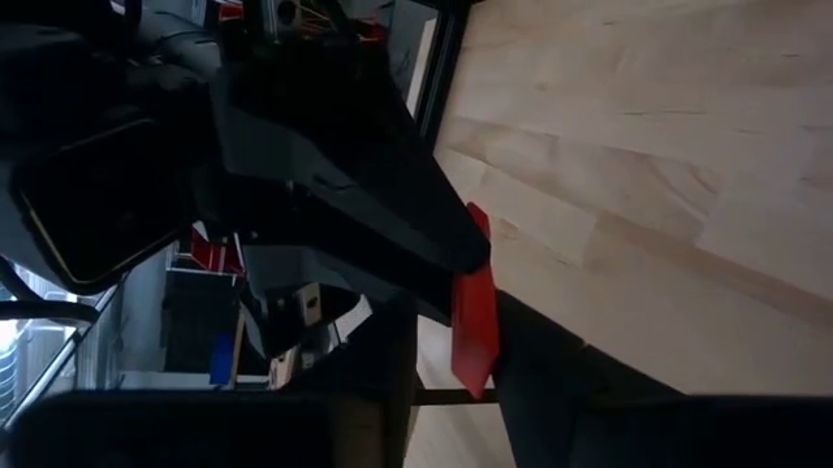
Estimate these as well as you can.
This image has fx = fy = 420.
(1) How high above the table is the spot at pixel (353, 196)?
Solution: Approx. 219 mm.
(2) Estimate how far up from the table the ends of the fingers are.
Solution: Approx. 190 mm.
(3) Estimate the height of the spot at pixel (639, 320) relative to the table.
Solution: Approx. 0 mm.
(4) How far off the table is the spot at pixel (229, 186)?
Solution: Approx. 253 mm.
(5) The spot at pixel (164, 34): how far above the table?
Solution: Approx. 290 mm.
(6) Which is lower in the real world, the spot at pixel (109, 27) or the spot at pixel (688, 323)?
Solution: The spot at pixel (688, 323).
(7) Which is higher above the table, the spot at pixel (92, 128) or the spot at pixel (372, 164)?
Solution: The spot at pixel (92, 128).
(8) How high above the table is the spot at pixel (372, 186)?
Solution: Approx. 215 mm.
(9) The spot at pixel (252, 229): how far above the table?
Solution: Approx. 243 mm.
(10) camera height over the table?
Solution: Approx. 242 mm.
